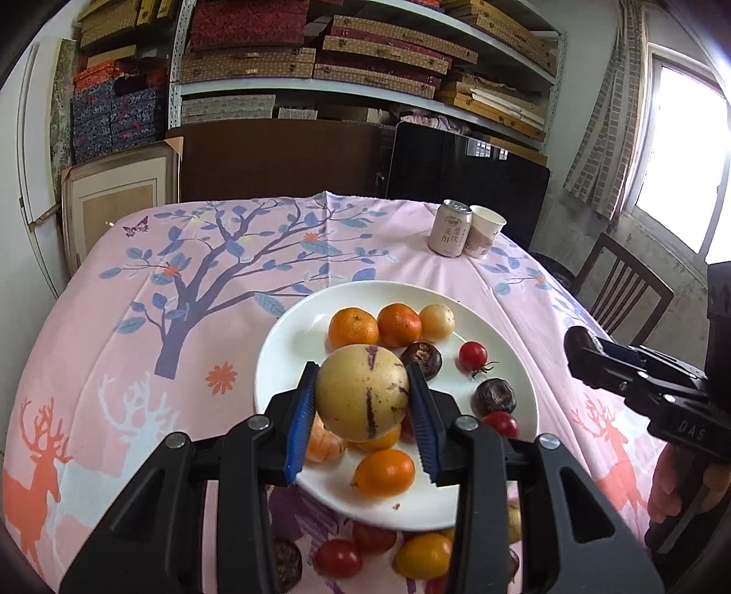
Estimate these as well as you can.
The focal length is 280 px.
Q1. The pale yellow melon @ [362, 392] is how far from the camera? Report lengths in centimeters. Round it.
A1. 10cm

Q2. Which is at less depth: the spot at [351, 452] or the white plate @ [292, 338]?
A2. the spot at [351, 452]

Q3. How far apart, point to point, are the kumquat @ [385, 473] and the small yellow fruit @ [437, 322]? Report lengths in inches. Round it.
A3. 7in

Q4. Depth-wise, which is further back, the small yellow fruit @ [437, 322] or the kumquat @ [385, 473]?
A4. the small yellow fruit

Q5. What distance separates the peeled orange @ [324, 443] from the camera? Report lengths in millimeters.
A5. 169mm

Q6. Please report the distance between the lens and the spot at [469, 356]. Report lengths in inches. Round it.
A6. 10in

